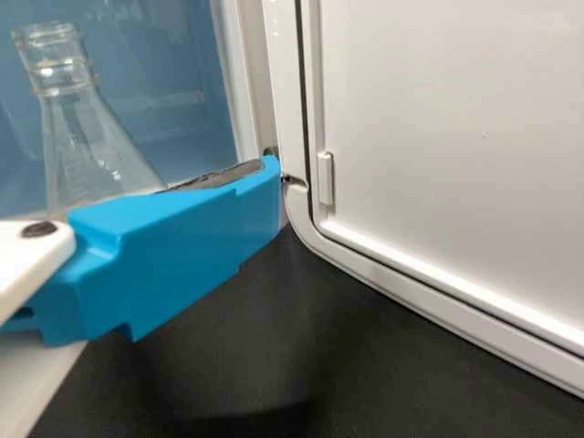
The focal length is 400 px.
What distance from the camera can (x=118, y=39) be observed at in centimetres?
37.7

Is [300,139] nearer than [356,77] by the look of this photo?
No

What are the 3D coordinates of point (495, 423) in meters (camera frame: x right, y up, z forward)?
(0.091, -0.090, 0.177)

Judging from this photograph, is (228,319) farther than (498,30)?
Yes

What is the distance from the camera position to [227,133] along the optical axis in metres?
0.348

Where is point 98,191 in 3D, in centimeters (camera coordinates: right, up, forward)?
(-11.8, 1.8, 24.9)

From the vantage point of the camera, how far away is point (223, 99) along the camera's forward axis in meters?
0.334

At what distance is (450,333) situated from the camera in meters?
0.220

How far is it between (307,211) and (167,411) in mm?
144

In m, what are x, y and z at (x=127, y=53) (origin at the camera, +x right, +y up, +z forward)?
(-0.152, 0.158, 0.380)

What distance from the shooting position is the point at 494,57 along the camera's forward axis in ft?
0.497

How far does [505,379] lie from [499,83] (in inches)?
5.42

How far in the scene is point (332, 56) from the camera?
207mm

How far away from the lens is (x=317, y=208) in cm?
25.9

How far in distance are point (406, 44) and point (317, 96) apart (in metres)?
0.060

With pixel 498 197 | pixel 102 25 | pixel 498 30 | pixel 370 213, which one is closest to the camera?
pixel 498 30

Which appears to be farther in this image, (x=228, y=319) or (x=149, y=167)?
(x=149, y=167)

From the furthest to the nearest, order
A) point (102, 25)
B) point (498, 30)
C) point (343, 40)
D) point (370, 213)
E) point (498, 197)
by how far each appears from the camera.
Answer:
point (102, 25) → point (370, 213) → point (343, 40) → point (498, 197) → point (498, 30)

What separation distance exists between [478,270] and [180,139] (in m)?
0.295

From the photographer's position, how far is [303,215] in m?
0.276

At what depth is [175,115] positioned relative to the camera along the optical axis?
0.397 meters

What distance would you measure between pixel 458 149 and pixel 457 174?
1.2 centimetres

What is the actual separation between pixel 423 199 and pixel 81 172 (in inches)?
7.84
